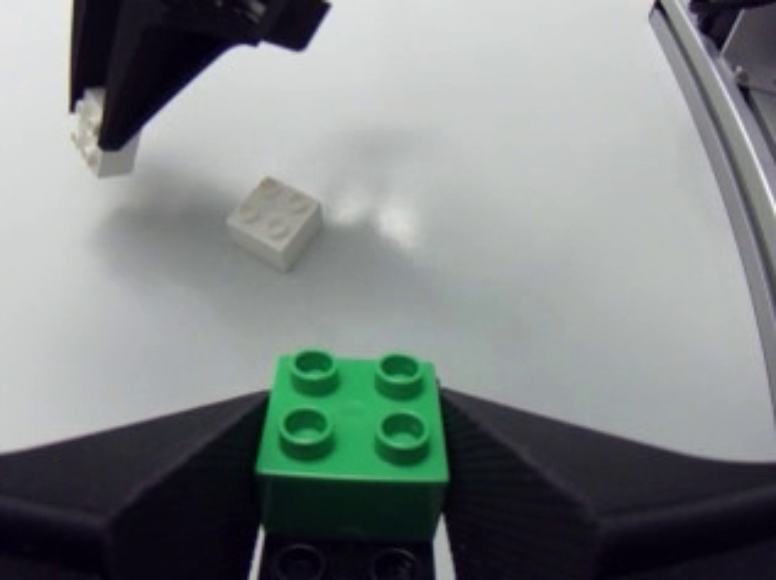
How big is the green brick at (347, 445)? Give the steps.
Actual size: about 3.0 cm
Endpoints: (262, 441), (445, 450)
Size in pixels = sqrt((445 - 262)^2 + (450 - 441)^2) = 183 px
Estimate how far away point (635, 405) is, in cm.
21.5
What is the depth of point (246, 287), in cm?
24.8
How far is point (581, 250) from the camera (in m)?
0.256
